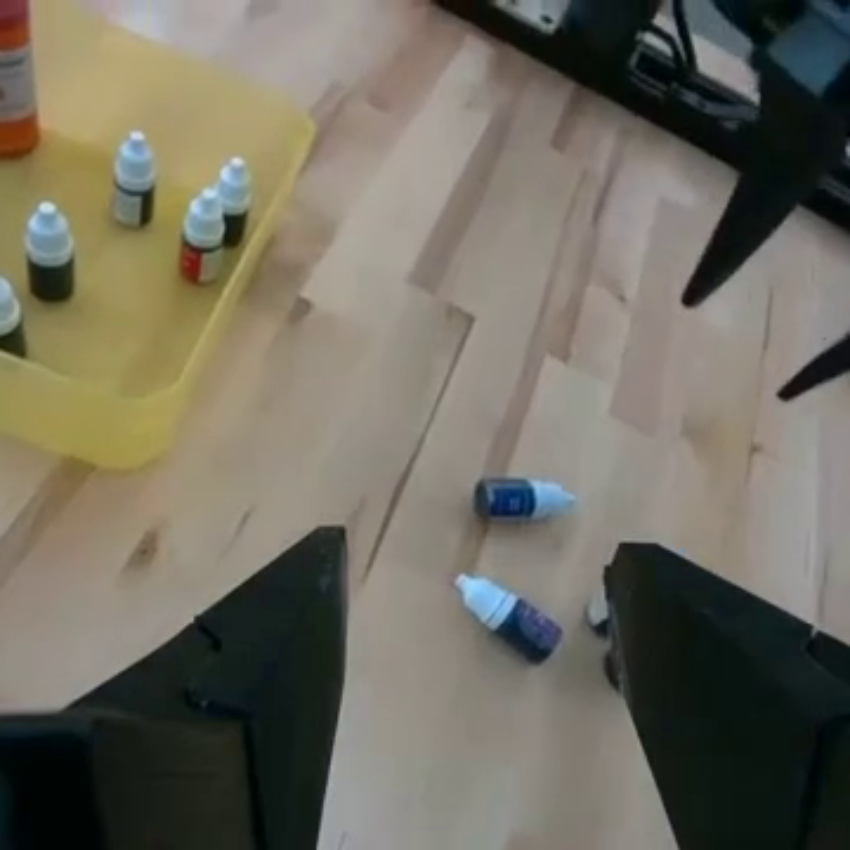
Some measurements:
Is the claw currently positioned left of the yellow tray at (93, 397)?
no
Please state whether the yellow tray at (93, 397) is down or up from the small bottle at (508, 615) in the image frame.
up
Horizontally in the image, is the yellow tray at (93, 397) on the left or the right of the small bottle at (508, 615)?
left
